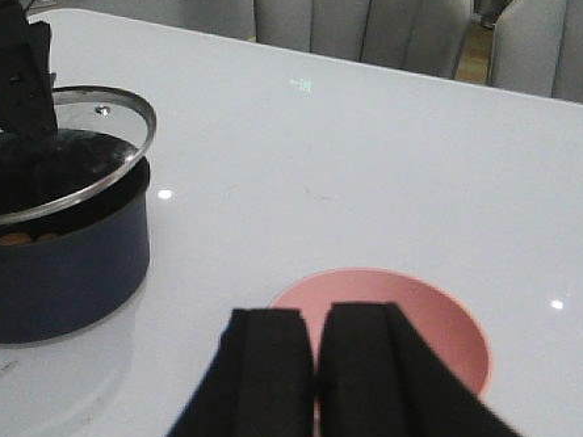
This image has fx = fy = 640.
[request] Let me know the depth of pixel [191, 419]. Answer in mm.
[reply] 82
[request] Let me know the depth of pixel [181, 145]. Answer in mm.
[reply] 714
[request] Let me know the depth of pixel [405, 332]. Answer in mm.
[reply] 101
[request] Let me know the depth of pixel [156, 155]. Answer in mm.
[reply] 691
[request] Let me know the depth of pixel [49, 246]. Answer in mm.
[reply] 404
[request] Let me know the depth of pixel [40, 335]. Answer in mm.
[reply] 447
